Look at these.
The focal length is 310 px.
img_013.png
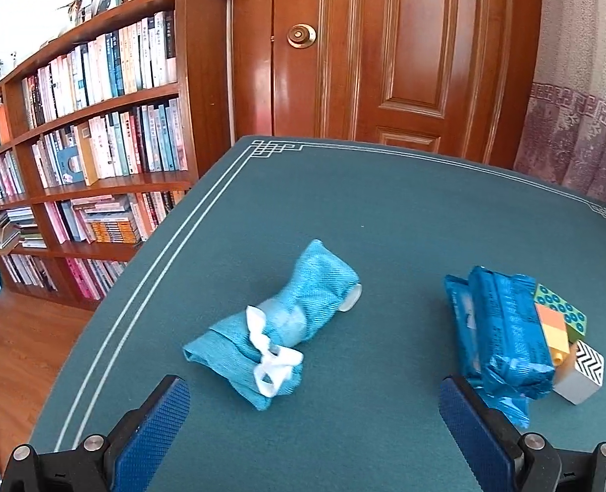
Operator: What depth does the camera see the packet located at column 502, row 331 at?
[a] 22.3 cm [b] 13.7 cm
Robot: [b] 13.7 cm
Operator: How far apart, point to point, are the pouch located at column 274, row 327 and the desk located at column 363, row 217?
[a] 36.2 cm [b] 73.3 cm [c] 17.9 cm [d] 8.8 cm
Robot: [c] 17.9 cm
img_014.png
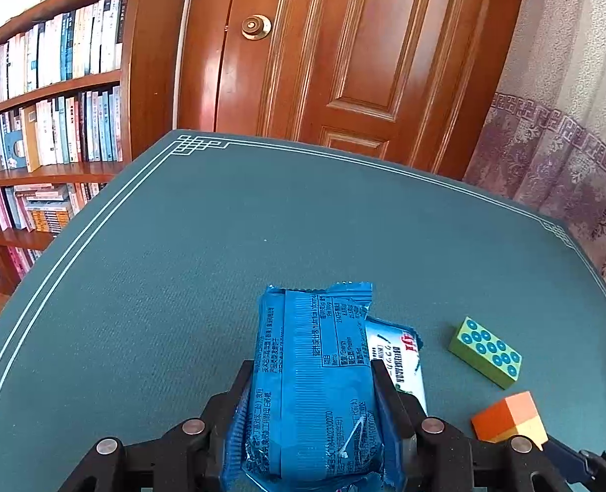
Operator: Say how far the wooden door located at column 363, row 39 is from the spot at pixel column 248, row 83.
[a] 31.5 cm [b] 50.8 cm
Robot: [a] 31.5 cm
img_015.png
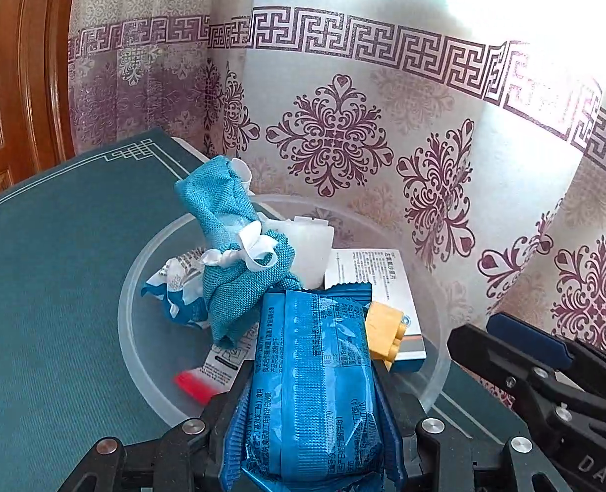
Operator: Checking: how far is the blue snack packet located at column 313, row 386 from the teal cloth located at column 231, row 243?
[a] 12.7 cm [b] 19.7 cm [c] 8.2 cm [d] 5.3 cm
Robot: [c] 8.2 cm
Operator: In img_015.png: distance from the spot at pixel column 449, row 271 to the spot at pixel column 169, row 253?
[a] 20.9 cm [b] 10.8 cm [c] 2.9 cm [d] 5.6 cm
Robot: [a] 20.9 cm
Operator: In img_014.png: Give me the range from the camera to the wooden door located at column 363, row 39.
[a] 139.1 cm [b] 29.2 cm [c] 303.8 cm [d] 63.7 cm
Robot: [d] 63.7 cm
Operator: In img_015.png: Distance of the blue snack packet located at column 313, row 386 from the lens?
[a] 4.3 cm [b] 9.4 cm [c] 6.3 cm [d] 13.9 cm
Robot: [b] 9.4 cm
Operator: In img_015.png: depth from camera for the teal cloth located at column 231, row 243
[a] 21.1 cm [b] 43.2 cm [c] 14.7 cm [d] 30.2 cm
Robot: [c] 14.7 cm
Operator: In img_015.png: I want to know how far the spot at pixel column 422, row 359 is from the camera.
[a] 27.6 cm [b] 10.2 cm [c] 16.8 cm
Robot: [c] 16.8 cm
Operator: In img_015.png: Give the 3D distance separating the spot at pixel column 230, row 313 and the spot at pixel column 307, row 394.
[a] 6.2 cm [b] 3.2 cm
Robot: [a] 6.2 cm
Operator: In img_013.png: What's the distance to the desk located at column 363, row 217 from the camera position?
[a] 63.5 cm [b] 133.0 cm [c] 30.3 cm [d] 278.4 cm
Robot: [c] 30.3 cm
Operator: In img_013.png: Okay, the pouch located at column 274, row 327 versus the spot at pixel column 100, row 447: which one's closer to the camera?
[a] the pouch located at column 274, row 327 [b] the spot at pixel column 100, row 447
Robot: [b] the spot at pixel column 100, row 447
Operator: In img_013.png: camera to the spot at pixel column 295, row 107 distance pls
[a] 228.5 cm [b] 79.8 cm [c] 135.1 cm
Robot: [b] 79.8 cm
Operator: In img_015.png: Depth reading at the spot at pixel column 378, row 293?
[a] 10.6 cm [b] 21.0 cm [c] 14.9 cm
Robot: [b] 21.0 cm
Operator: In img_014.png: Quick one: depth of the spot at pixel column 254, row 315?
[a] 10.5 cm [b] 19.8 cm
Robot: [b] 19.8 cm
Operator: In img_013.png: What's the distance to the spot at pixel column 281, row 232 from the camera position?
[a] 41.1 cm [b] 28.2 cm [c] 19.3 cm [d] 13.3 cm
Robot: [b] 28.2 cm
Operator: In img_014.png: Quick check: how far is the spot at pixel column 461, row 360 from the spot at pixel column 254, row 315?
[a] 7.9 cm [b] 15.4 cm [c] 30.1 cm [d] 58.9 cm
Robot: [b] 15.4 cm
